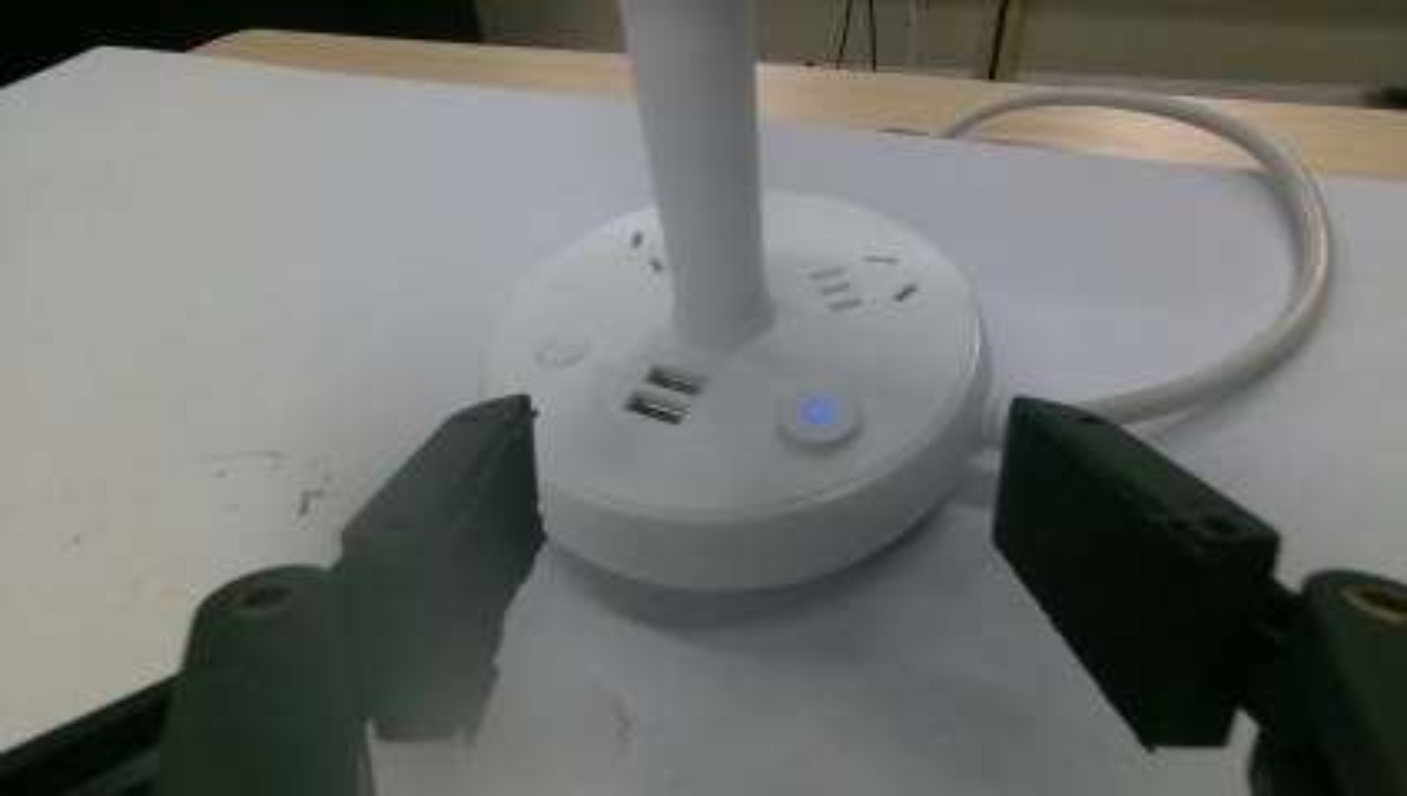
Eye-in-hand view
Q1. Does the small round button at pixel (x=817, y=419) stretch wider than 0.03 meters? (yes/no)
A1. no

